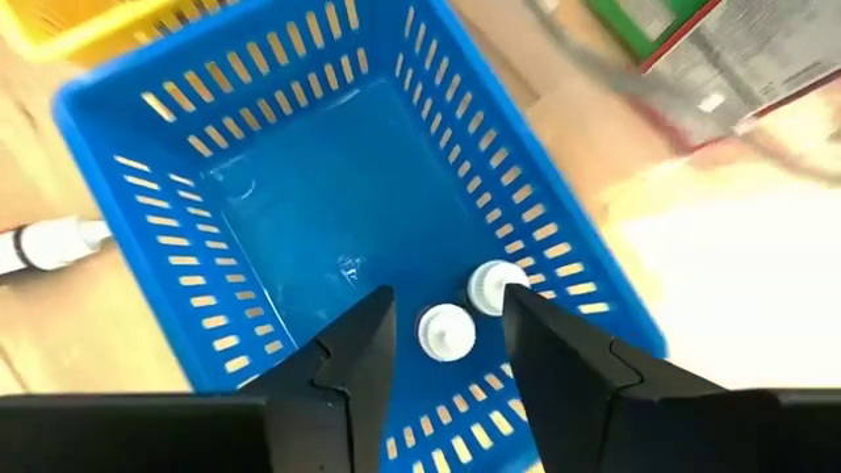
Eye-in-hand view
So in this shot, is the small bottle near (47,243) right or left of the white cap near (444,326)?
Left
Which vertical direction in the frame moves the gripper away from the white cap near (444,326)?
Up
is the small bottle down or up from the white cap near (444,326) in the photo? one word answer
Up
